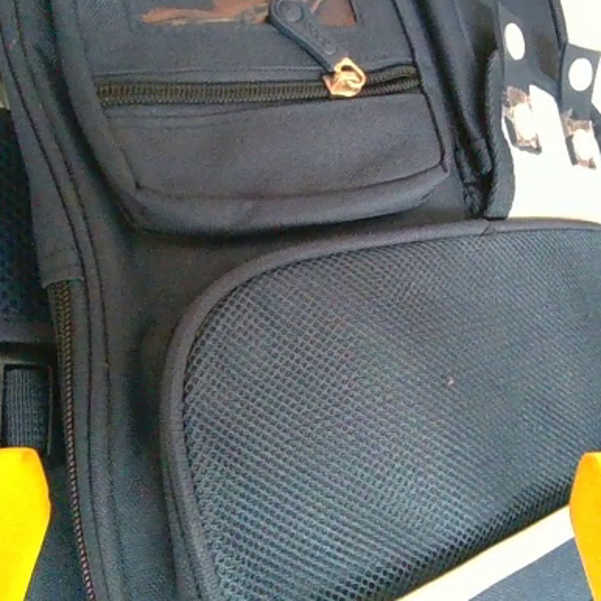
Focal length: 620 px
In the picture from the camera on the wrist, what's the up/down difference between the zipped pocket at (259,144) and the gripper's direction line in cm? up 1.8 cm
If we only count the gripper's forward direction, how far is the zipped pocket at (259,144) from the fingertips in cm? approximately 12.0 cm
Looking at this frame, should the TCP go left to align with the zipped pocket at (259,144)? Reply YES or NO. YES
